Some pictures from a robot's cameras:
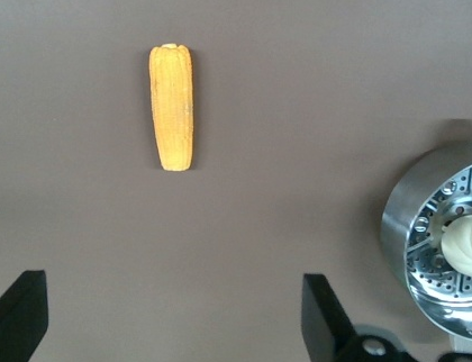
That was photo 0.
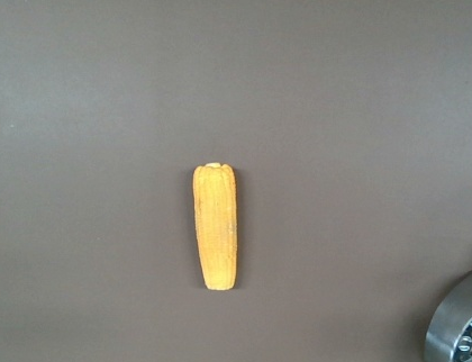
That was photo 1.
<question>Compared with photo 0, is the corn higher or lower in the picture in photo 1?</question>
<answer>lower</answer>
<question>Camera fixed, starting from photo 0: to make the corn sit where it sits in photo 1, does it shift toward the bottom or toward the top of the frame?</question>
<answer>toward the bottom</answer>
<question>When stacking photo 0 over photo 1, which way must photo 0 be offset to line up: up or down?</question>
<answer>down</answer>
